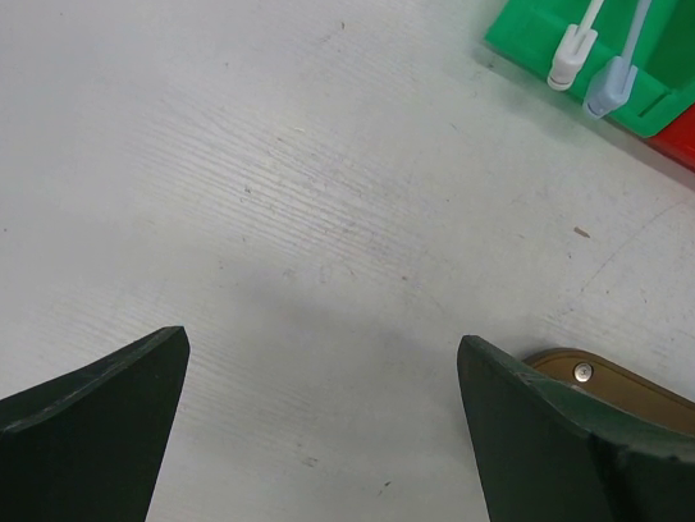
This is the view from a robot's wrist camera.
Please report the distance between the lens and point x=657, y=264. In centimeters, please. 34.4
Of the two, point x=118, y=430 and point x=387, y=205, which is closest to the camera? point x=118, y=430
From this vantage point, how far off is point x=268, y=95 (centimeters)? 30.2
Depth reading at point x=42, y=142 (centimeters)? 28.4
